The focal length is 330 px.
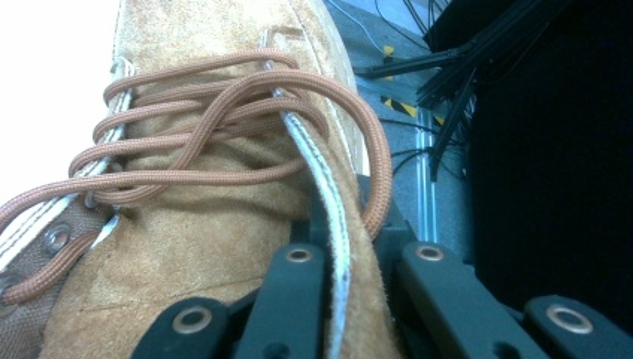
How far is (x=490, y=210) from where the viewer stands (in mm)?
1213

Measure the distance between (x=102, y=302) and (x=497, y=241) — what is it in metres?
1.291

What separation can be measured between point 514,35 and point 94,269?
131.5 cm

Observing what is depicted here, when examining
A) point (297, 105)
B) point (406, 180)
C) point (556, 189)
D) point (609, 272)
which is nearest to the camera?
point (297, 105)

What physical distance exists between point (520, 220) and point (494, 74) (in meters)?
0.574

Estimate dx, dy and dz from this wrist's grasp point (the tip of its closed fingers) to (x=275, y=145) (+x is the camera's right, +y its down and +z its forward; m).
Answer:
(-0.026, -0.021, 0.026)

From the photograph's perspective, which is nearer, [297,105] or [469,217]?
[297,105]

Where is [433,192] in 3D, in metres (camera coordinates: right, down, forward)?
(0.491, 0.053, 1.353)

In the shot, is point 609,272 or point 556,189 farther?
point 556,189

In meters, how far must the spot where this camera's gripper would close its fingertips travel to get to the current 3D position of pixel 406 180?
1.266

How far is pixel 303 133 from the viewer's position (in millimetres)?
101

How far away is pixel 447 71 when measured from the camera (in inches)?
51.59

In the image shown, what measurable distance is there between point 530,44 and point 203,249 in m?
1.352

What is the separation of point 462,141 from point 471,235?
0.410 metres

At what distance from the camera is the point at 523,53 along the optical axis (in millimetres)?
1147

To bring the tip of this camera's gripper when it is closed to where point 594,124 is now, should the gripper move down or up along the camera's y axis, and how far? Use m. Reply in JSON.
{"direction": "up", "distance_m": 0.152}

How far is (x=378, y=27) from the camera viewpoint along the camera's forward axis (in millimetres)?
1577

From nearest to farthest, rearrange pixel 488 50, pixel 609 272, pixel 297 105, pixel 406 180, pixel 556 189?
1. pixel 297 105
2. pixel 609 272
3. pixel 556 189
4. pixel 488 50
5. pixel 406 180

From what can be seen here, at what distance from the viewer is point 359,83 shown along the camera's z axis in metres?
1.396

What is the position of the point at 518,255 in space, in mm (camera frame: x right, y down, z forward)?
(666, 248, 1059)

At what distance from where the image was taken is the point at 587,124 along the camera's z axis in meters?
0.885

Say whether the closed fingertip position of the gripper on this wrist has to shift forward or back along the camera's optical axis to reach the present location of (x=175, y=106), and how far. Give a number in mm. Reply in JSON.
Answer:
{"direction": "forward", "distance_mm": 29}

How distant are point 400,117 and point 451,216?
18.55 inches

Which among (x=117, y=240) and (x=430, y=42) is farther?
(x=430, y=42)

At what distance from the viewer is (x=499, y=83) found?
1254mm

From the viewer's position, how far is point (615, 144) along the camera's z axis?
0.807 metres

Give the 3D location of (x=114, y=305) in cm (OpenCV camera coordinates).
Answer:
(-6.6, 4.1, 10.5)
